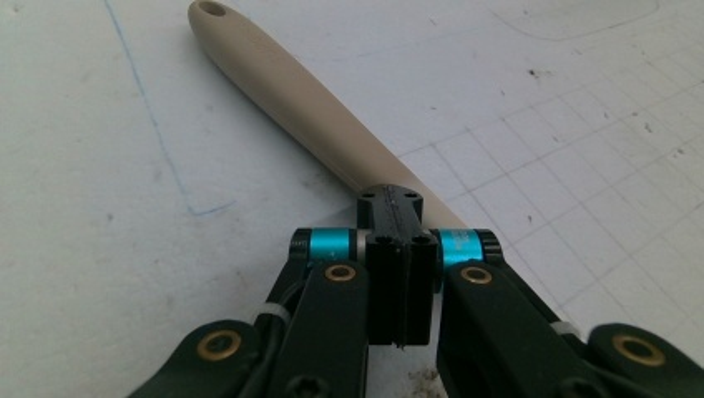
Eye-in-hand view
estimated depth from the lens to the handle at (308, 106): 11 centimetres.
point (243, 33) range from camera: 13 centimetres.
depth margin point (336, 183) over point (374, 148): 2 centimetres.
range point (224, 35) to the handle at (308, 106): 5 centimetres.
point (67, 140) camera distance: 12 centimetres.
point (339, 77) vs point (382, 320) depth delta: 8 centimetres.
